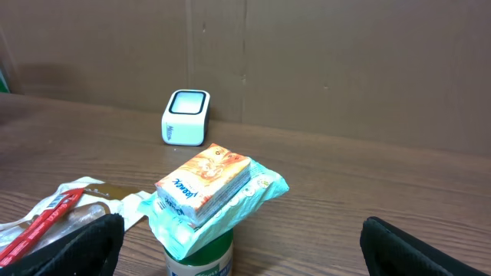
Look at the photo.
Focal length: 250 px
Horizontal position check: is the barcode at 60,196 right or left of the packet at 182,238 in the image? left
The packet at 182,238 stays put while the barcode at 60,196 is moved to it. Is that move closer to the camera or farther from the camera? closer
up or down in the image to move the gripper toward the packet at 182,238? down
